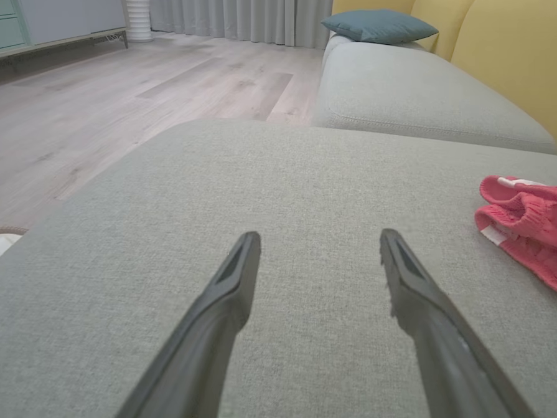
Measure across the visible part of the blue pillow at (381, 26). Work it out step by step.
Physical size ≈ 58.8 cm
Opposite edges: (326, 26), (433, 26)
Size in pixels = 433 - 326 = 107 px
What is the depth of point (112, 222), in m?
0.26
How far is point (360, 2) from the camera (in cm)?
246.0
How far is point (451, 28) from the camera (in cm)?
152.1
